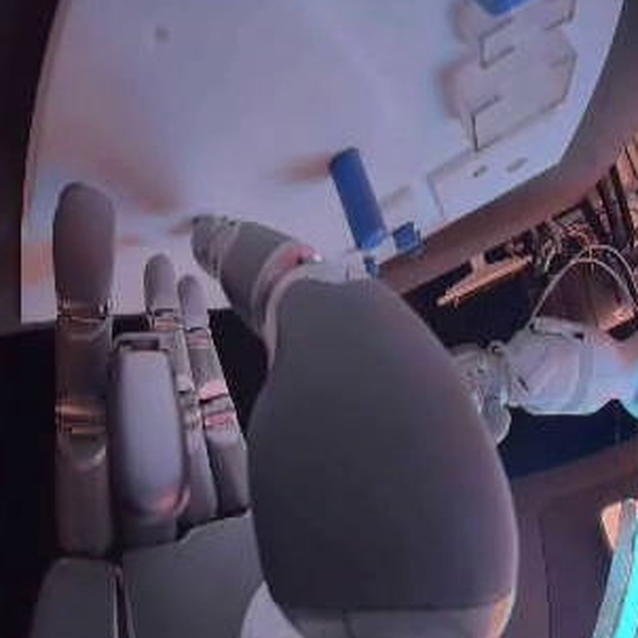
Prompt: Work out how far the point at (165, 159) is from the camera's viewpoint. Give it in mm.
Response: 90

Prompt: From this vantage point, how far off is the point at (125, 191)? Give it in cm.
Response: 9.2

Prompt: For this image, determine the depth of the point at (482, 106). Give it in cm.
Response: 11.6

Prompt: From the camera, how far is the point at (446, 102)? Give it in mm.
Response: 137

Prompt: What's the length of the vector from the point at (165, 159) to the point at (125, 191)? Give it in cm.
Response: 2.1

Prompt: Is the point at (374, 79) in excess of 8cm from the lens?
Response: Yep.

